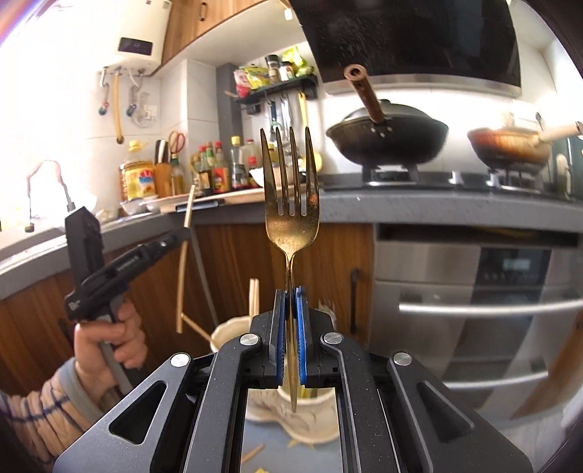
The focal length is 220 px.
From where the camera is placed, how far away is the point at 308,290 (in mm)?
474

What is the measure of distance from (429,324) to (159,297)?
0.63 meters

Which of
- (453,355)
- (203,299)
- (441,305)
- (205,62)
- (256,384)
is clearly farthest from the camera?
(205,62)

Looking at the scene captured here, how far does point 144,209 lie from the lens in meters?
0.60

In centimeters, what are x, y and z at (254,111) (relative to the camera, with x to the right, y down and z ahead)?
(-18.9, -64.9, 98.0)

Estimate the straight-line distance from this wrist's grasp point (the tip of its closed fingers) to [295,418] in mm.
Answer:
173

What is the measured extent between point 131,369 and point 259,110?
1.14 m

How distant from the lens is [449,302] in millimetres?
335

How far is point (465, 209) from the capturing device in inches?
10.40

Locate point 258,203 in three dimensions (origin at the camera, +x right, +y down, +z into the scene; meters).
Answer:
(-0.066, -0.073, 0.430)

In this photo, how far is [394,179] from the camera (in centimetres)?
57.1

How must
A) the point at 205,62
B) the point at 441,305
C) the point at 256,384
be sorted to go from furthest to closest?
the point at 205,62 > the point at 441,305 > the point at 256,384

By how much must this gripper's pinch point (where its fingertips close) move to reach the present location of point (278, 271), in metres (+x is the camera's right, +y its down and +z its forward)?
(-0.032, 0.033, 0.365)

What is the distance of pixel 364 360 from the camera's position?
0.218ft

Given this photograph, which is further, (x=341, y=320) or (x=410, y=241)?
(x=341, y=320)

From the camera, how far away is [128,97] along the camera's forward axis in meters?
0.71

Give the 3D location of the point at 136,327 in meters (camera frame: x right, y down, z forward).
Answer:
(-0.182, 0.102, 0.203)

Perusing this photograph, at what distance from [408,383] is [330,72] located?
0.97 m

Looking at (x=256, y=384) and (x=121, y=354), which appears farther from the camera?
(x=121, y=354)

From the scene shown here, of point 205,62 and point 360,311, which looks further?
point 205,62

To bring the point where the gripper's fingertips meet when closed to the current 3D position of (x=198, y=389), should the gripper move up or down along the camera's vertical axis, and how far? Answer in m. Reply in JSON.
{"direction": "down", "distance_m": 0.017}

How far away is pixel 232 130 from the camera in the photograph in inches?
39.48

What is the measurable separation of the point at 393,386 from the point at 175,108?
1226mm

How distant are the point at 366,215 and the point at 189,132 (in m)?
0.91

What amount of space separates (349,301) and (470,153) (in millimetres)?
781

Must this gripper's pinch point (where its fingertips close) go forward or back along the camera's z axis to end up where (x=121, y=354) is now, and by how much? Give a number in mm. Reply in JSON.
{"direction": "forward", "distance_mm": 43}

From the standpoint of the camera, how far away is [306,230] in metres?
0.14
